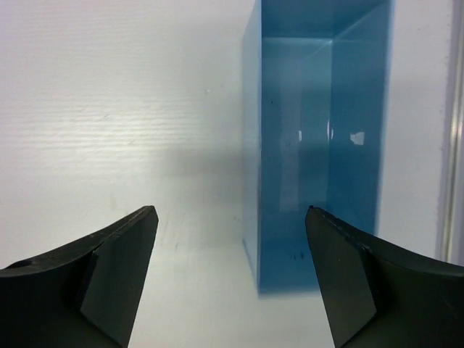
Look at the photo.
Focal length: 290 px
Side offset from my fingertips to the blue box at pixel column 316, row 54 in cm? Round it. right: 7 cm
